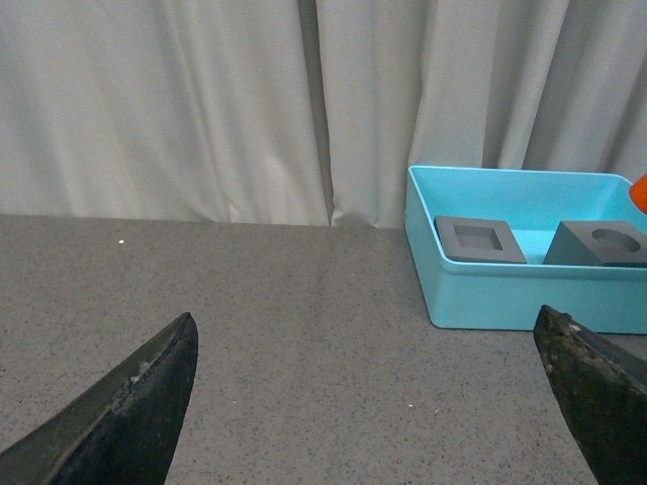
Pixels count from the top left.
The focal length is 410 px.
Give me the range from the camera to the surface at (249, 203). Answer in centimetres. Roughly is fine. 65
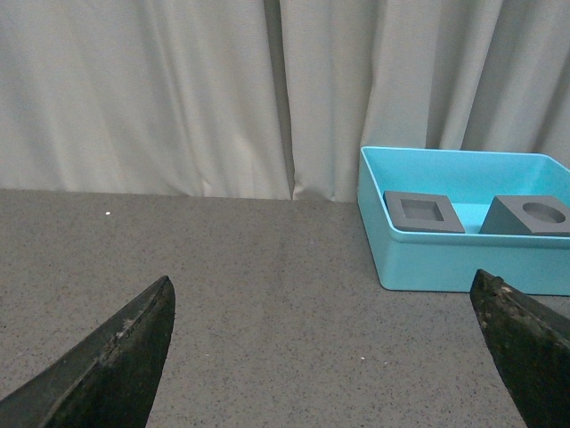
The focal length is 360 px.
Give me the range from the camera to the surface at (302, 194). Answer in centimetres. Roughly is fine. 64
